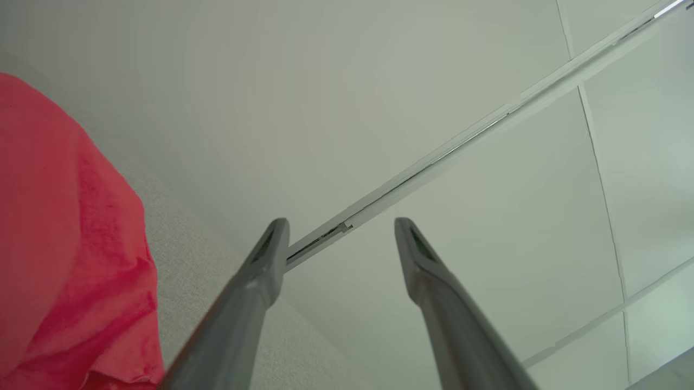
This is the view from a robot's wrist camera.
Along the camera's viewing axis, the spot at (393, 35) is 613 mm out.
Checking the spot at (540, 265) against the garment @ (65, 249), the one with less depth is the garment @ (65, 249).
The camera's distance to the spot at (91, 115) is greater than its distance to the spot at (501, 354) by 514 mm.
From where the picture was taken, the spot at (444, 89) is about 676 mm away.
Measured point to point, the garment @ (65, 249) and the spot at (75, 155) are 72 mm apart.
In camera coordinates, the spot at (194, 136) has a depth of 623 mm.
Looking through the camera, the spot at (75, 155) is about 180 mm away.
